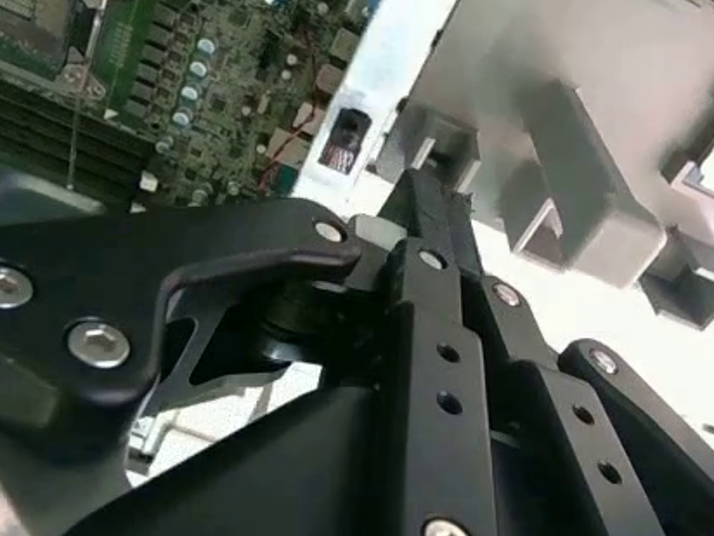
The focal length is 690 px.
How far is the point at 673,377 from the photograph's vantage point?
0.455m

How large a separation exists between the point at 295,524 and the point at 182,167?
1.073 ft

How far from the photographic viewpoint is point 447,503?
0.068 metres

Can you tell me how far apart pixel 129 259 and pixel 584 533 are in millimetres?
63

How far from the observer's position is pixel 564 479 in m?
0.082

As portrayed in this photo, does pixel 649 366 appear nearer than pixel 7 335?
No

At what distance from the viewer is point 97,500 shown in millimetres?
70

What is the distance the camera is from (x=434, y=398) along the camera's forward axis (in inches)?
3.25

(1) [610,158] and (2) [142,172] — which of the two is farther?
(2) [142,172]

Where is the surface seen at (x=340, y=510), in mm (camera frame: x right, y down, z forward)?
(-2, 25, 71)

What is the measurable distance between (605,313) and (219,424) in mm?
268

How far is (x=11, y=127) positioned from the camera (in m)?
0.364

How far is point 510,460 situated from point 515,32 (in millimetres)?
287

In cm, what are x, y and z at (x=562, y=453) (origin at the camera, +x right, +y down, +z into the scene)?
(2.5, 2.3, 8.5)

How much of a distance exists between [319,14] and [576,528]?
0.289 meters

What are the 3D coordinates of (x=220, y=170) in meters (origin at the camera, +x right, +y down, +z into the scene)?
(-0.074, -0.053, 0.373)

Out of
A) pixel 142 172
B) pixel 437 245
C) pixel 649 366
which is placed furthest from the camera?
pixel 649 366

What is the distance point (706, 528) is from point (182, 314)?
0.254ft

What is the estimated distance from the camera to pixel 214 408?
0.264 metres

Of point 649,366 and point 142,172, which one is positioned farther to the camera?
point 649,366

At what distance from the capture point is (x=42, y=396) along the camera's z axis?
67mm

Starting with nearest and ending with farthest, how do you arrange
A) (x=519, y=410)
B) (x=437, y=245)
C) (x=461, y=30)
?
(x=519, y=410) < (x=437, y=245) < (x=461, y=30)

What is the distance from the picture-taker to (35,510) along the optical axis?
0.218ft
